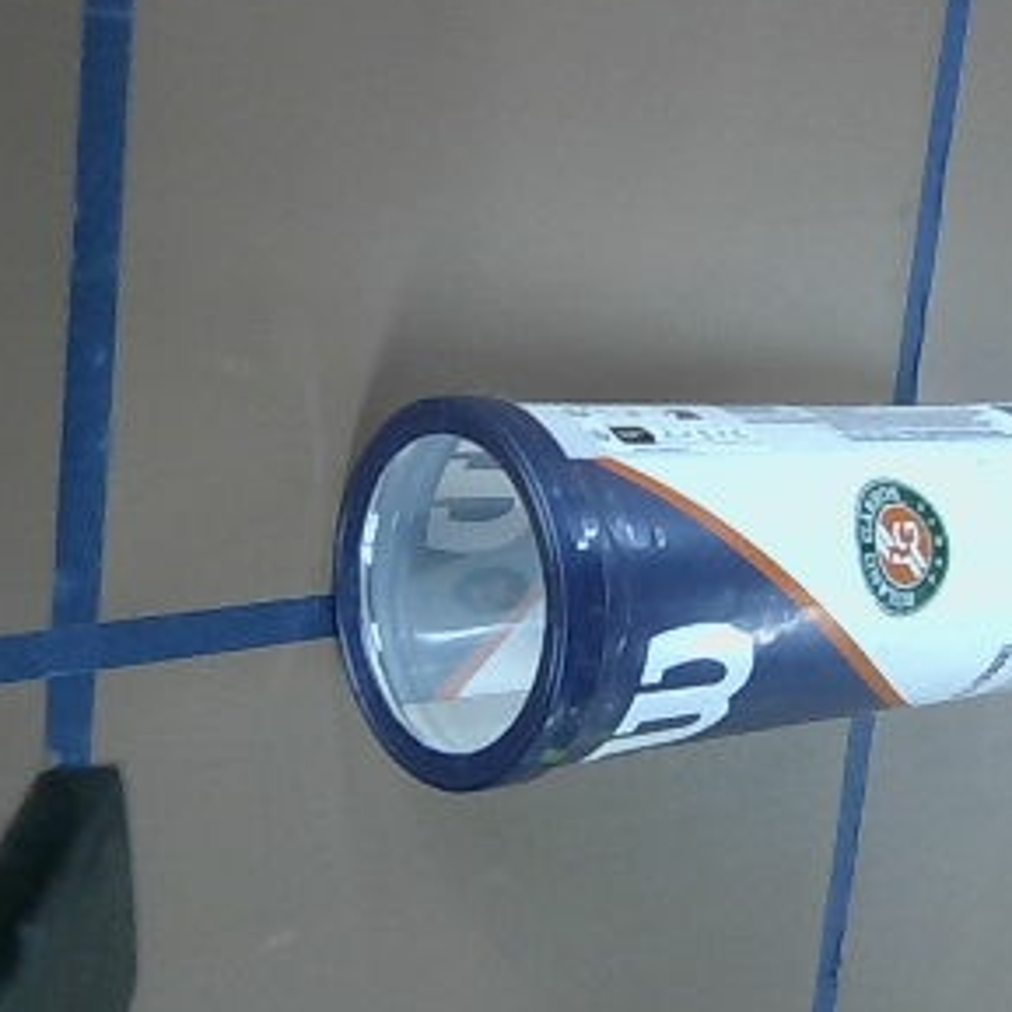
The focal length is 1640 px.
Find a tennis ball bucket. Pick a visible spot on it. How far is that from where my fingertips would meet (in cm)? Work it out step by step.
Where the fingertips would meet: at (619, 790), depth ≈ 15.9 cm
Tennis ball bucket: at (569, 583), depth ≈ 29.5 cm
Ahead = object depth − fingertip depth = 29.5 − 15.9 = 13.6 cm
Right of the fingertips ≈ 0.1 cm
Down from the fingertips ≈ -0.4 cm
Straight-line distance = √(ahead² + right² + down²) = √(13.6² + 0.1² + (-0.4)²) = 13.6 cm
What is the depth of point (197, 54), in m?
0.313
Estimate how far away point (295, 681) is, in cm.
35.3
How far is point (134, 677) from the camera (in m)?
0.329
